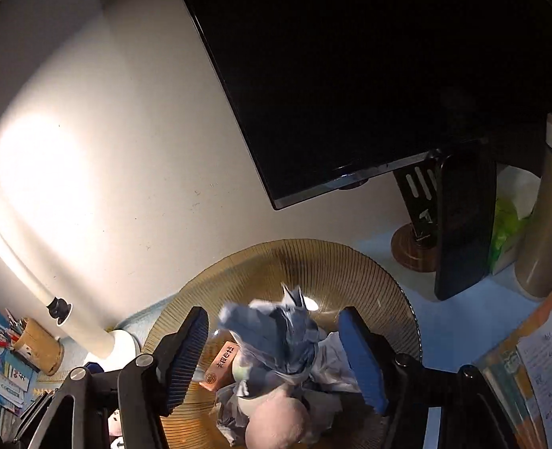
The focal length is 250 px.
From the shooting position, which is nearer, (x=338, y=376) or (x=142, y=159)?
(x=338, y=376)

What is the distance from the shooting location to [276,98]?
0.131 m

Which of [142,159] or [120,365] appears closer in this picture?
[142,159]

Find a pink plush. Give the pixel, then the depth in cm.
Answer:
(277,424), 11.4 cm

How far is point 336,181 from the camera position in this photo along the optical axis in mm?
165

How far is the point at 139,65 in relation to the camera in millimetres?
184

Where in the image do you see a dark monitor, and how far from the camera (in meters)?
[348, 84], 0.127 meters

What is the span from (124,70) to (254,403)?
0.328 metres

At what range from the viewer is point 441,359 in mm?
173

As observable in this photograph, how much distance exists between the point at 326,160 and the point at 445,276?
180 millimetres

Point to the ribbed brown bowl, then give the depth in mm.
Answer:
(309, 249), 266 mm

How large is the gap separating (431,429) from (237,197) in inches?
12.46

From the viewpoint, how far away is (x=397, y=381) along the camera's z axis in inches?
2.32

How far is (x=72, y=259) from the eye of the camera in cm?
28.0

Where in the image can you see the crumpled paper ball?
(273,336)

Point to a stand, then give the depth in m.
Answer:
(414, 248), 0.289 m

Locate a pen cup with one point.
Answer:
(36, 344)

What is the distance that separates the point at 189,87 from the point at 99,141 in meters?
0.119

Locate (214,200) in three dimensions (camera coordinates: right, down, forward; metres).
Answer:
(-0.071, -0.028, 0.278)

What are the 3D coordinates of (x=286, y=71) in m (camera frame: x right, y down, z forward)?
(0.006, -0.089, 0.122)

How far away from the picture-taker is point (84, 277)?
0.300 metres

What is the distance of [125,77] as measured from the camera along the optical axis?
7.31 inches

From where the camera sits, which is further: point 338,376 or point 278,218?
point 278,218
